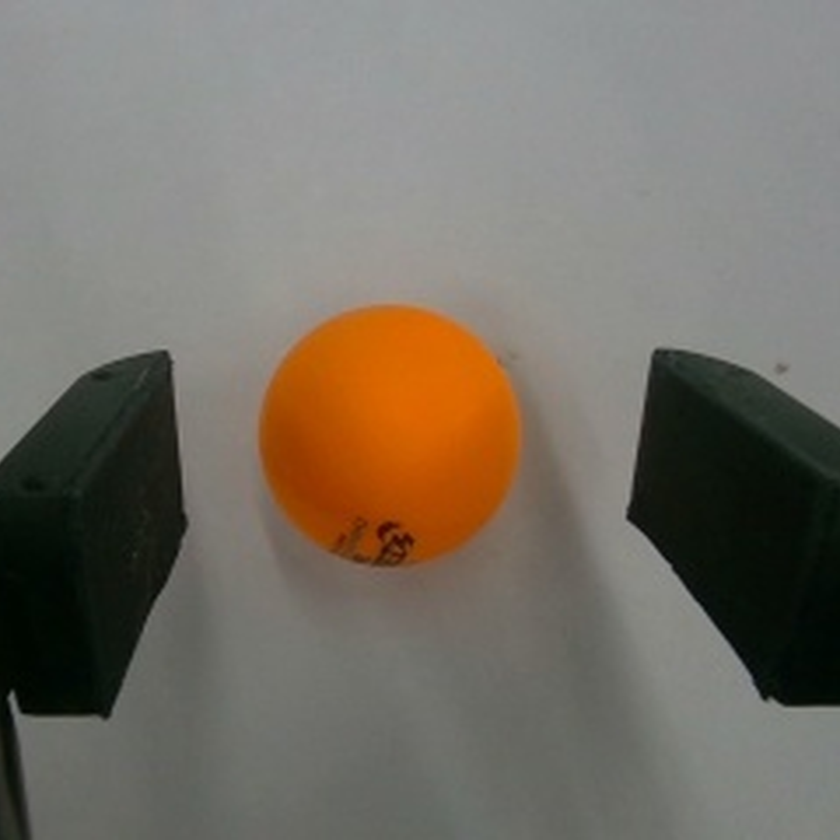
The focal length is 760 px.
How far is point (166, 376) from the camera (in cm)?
9.9
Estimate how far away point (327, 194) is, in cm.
14.6
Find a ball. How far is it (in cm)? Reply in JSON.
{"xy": [386, 435], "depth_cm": 10.3}
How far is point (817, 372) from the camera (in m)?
0.136
